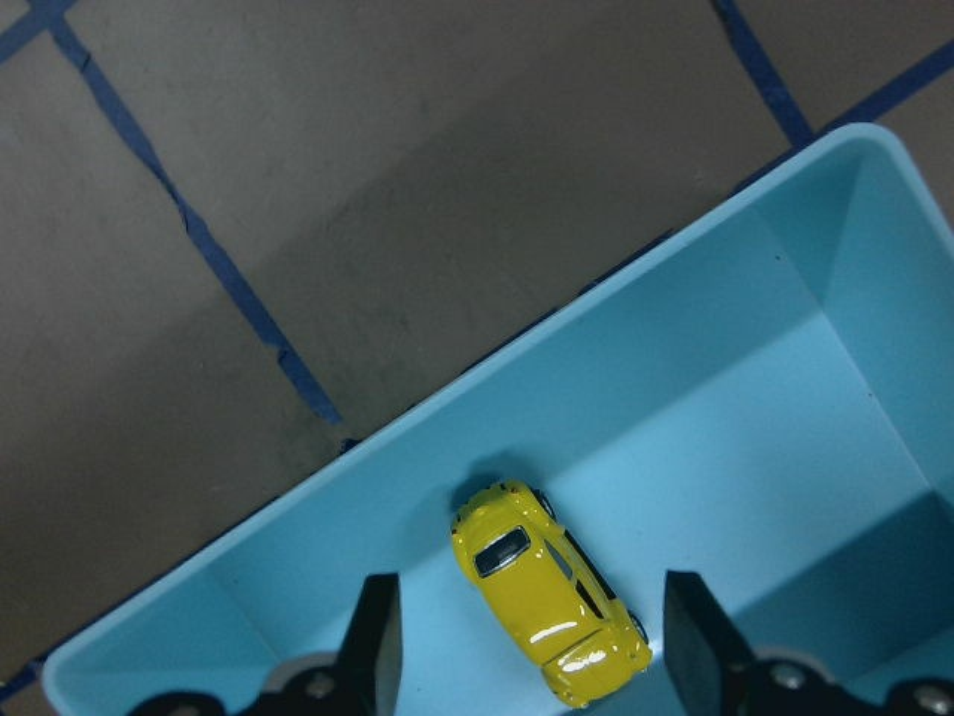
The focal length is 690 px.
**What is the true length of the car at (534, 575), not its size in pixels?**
0.105 meters

